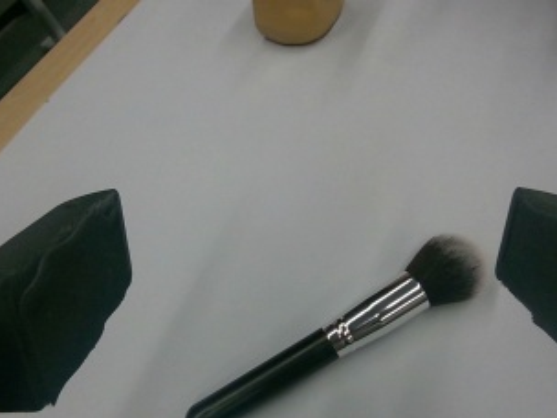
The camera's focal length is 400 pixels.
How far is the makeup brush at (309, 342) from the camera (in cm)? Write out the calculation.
Real size ≈ 15.3 cm
Opposite edges: (194, 404), (476, 254)
Size in pixels = √((476 - 194)² + (404 - 254)²) = 319 px
Depth = focal length · real size / size in pixels = 400 · 15.3 / 319 = 19.2 cm
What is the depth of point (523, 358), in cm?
18.2
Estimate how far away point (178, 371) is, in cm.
21.4
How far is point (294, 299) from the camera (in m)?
0.22
